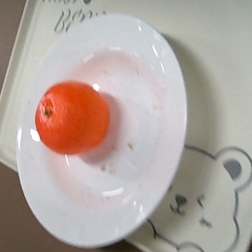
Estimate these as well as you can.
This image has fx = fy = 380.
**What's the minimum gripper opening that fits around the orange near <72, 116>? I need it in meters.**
0.073 m.

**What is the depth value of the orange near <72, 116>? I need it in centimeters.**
34.9 cm.

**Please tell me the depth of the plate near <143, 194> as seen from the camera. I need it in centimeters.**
33.5 cm.

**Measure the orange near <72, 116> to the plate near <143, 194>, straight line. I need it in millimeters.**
96 mm.

